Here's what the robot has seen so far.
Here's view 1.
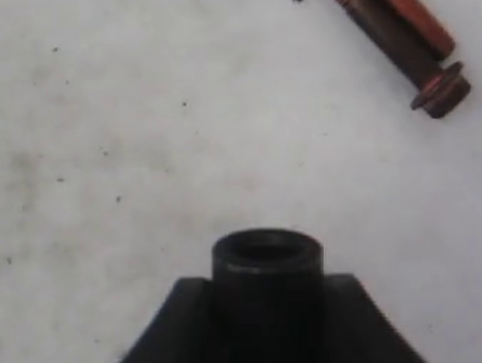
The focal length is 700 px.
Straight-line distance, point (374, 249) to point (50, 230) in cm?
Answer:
about 10.9 cm
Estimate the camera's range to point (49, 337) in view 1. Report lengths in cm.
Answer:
about 24.4 cm
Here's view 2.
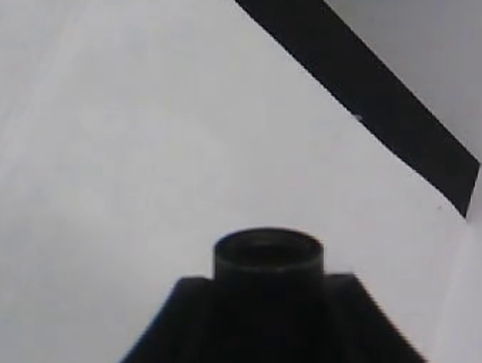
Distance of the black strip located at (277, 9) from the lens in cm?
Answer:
about 49.8 cm
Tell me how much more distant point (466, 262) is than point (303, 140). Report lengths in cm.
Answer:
about 10.2 cm
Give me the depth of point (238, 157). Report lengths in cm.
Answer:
about 46.7 cm
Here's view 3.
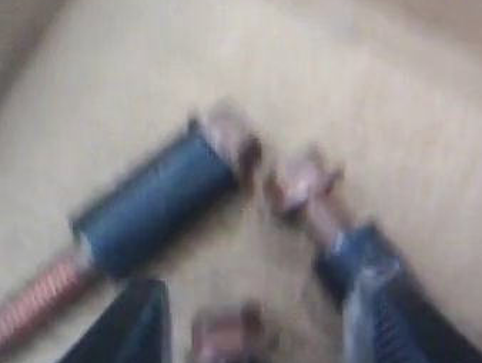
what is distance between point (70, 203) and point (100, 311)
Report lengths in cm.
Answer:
about 2.5 cm
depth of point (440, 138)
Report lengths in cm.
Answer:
about 17.4 cm
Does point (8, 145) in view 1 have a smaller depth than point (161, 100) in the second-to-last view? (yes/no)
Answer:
yes
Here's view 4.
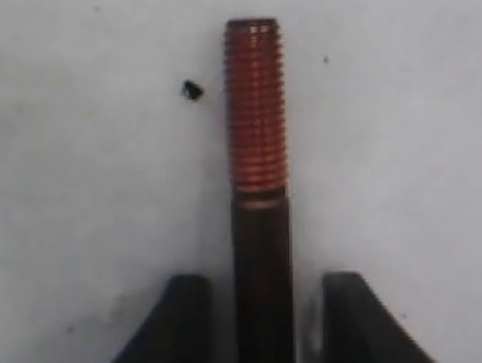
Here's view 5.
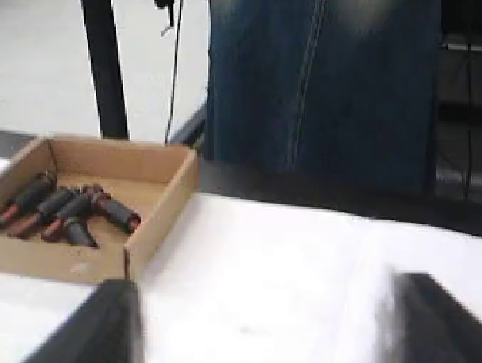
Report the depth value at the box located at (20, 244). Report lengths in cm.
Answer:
about 52.9 cm
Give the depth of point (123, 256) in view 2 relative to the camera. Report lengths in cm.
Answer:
about 41.1 cm
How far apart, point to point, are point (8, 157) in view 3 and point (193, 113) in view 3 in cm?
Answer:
about 4.4 cm
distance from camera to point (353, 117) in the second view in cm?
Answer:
about 54.1 cm
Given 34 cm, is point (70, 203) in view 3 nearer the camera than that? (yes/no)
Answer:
yes
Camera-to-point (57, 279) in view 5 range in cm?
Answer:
about 54.2 cm
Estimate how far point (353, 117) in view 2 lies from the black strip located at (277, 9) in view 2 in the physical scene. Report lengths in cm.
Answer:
about 10.6 cm
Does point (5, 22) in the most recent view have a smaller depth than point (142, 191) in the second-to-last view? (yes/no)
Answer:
no
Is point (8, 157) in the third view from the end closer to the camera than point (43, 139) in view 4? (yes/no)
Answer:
no
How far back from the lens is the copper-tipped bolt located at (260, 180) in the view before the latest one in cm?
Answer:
about 10.7 cm
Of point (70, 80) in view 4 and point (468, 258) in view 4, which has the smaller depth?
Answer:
point (70, 80) in view 4
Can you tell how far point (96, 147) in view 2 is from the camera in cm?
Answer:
about 40.4 cm
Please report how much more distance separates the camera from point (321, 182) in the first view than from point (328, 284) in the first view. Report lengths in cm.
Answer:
about 12.2 cm
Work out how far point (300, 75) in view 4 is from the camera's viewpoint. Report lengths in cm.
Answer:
about 11.4 cm
